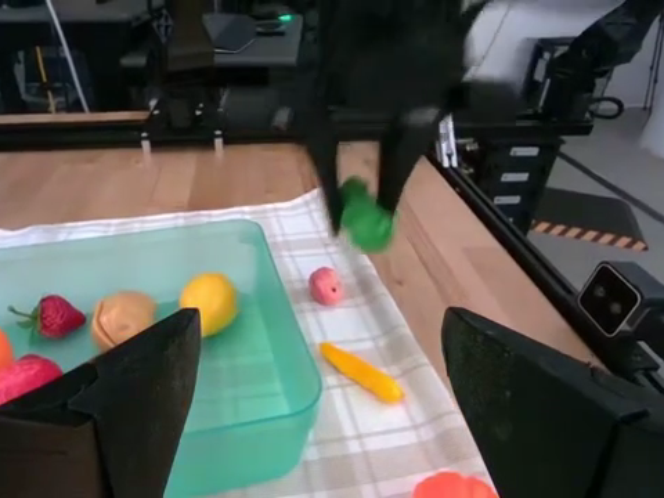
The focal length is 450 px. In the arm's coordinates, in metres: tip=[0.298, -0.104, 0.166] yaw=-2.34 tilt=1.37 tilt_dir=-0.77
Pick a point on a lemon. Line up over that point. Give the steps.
Lemon: at (210, 300)
Going straight down, the gripper lands: below the image
Gap right in the image ~ -0.055 m
Gap up in the image ~ 0.176 m
Image right, in the arm's axes = (cos(yaw), sin(yaw)) = (cos(-2.34), sin(-2.34)) = (-0.696, -0.718)
Image up, in the arm's axes = (-sin(yaw), cos(yaw)) = (0.718, -0.696)
Move = gap right * image right + gap up * image up = -0.055 * (-0.696, -0.718) + 0.176 * (0.718, -0.696) = (0.165, -0.083) m
Target = tip + move = (0.298, -0.104) + (0.165, -0.083) = (0.463, -0.187) m
Distance to move = sqrt(0.165**2 + (-0.083)**2) = 0.185 m
Lined up already (within 0.02 m)? 0.185 >= 0.02, so no
